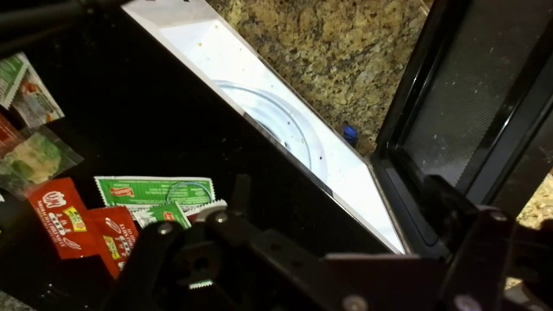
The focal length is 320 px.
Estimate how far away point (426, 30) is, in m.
0.423
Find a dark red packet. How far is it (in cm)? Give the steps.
Location: (56, 202)
Edges: (46, 182), (83, 256)
Size in the image = sqrt((83 - 46)^2 + (256 - 182)^2) = 83 px
True size ≈ 7.5 cm
Distance = focal length * true size / size in the image = 320 * 7.5 / 83 = 28.9 cm
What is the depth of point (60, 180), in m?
0.258
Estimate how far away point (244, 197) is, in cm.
13.3
